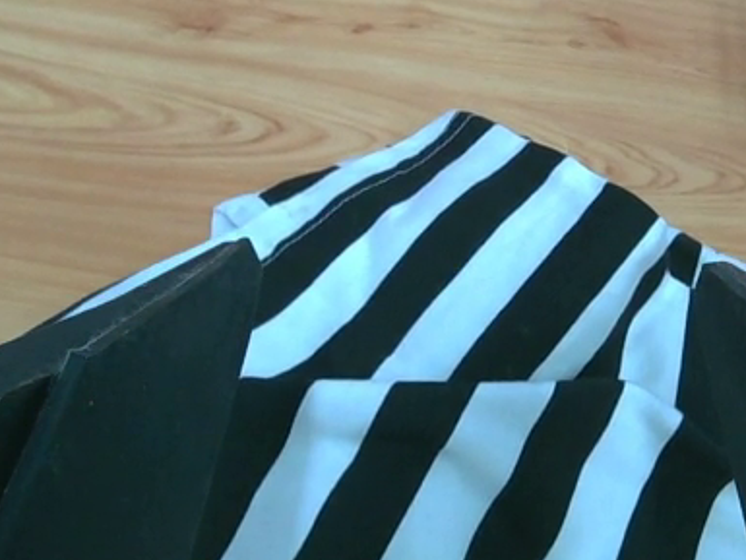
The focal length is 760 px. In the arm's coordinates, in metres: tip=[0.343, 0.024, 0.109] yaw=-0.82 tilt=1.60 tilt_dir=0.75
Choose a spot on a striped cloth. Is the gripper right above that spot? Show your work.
Striped cloth: at (471, 446)
Where the gripper would land: (450, 417)
Error right in the picture ≈ 0.005 m
Error up in the picture ≈ -0.006 m
Picture right, in the arm's axes = (cos(yaw), sin(yaw)) = (cos(-0.82), sin(-0.82)) = (0.682, -0.731)
Picture up, in the arm's axes = (-sin(yaw), cos(yaw)) = (0.731, 0.682)
Move = error right × picture right + error up × picture up = 0.005 × (0.682, -0.731) + (-0.006) × (0.731, 0.682) = (-0.001, -0.008) m
Target = tip + move = (0.343, 0.024) + (-0.001, -0.008) = (0.342, 0.016) m
Distance to move = √((-0.001)² + (-0.008)²) = 0.008 m
Lined up (within 0.02 m)? 0.008 < 0.02, so yes
